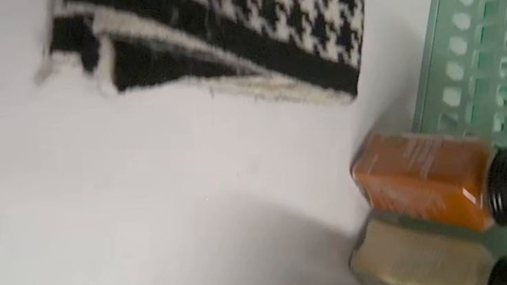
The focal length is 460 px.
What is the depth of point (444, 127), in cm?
36.8
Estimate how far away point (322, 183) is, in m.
0.322
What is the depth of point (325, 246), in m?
0.322
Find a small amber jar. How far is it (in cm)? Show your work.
Position in the image: (456, 181)
Edges: (440, 222), (457, 138)
Size in the image = √((457 - 440)² + (222 - 138)²) = 86 px
Actual size ≈ 5.1 cm
Distance from the camera = focal length · actual size / size in the image = 460 · 5.1 / 86 = 27.3 cm
